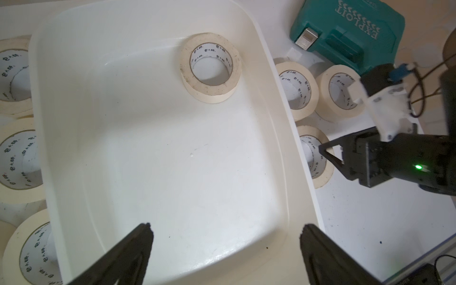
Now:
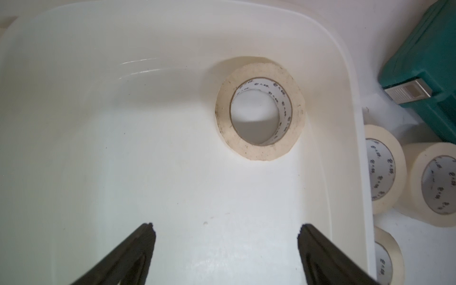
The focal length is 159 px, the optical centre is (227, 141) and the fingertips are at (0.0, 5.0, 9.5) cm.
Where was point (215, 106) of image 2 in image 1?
[179, 65]
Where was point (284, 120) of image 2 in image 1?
[230, 69]
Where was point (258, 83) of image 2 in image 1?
[207, 49]
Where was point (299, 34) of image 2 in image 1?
[222, 9]
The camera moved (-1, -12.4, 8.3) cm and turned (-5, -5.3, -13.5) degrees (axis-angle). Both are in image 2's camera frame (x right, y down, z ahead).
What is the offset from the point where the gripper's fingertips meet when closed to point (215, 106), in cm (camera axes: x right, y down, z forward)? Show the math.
Same point in image 1: (179, 65)
Lens distortion: small, but non-square pixels can throw off triangulation
Depth by eye ≈ 19.3 cm
Right of the camera ≈ -1.5 cm
Down from the camera ≈ -4.0 cm
From the fingertips = (right, down, depth) − fingertips = (-1.5, -4.0, 19.3) − (0.0, 5.0, 9.5) = (-1.5, -9.0, 9.8) cm
If I closed now, would that point be between the fingertips? no
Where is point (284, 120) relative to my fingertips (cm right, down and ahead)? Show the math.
Same point in image 1: (230, 69)
Lens distortion: small, but non-square pixels can throw off triangulation
Depth by eye ≈ 21.7 cm
Right of the camera ≈ 7.8 cm
Down from the camera ≈ -2.7 cm
From the fingertips = (right, down, depth) − fingertips = (7.8, -2.7, 21.7) − (0.0, 5.0, 9.5) = (7.8, -7.7, 12.2) cm
If I closed now, would that point be between the fingertips? no
